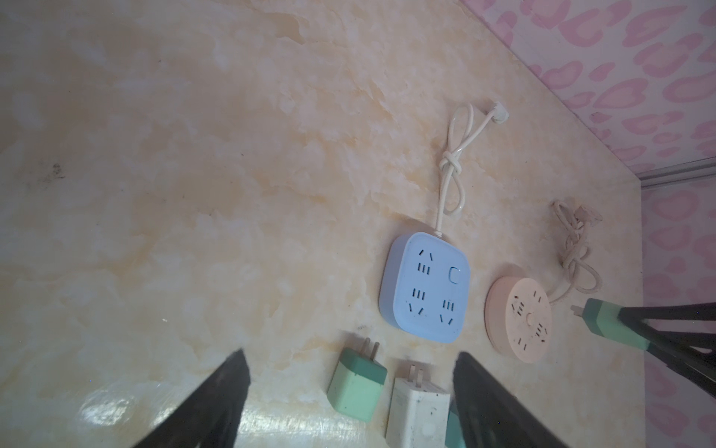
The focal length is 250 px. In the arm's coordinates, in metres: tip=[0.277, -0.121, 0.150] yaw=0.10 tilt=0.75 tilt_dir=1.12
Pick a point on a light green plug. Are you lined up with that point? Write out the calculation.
Light green plug: pixel (600, 313)
Where the gripper would land if it went straight down: (274, 309)
Offset right in the picture: about 0.333 m
Offset up in the picture: about -0.013 m
Picture right, in the arm's axes = (cos(yaw), sin(yaw)) = (cos(0.10), sin(0.10)) = (0.995, 0.100)
Picture up, in the arm's axes = (-sin(yaw), cos(yaw)) = (-0.100, 0.995)
Move = offset right * picture right + offset up * picture up = 0.333 * (0.995, 0.100) + (-0.013) * (-0.100, 0.995) = (0.333, 0.020) m
Goal = tip + move = (0.277, -0.121) + (0.333, 0.020) = (0.610, -0.101) m
Length of the move = sqrt(0.333^2 + 0.020^2) = 0.334 m
Lined up (within 0.02 m)? 0.334 >= 0.02, so no
